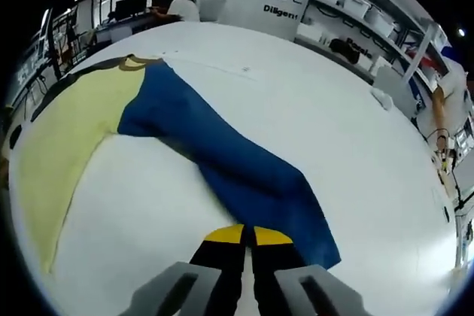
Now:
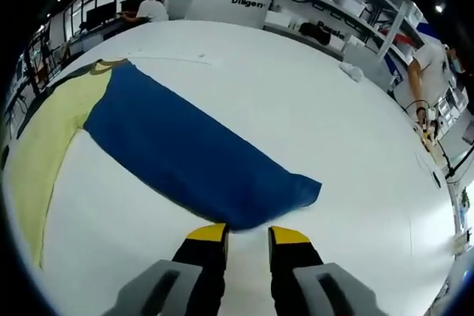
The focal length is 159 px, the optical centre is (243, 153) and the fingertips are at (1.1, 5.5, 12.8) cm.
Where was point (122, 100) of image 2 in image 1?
[157, 104]
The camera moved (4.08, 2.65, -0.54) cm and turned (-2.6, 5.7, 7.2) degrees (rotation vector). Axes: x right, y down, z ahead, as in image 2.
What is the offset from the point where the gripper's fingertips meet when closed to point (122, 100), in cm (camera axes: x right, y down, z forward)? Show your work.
In image 1: (157, 104)
Lens distortion: too large to triangulate
Estimated depth ≈ 17.4 cm
Right of the camera ≈ -17.8 cm
Down from the camera ≈ -7.9 cm
From the fingertips = (right, down, depth) − fingertips = (-17.8, -7.9, 17.4) − (1.1, 5.5, 12.8) = (-18.9, -13.4, 4.6) cm
Between the fingers? no
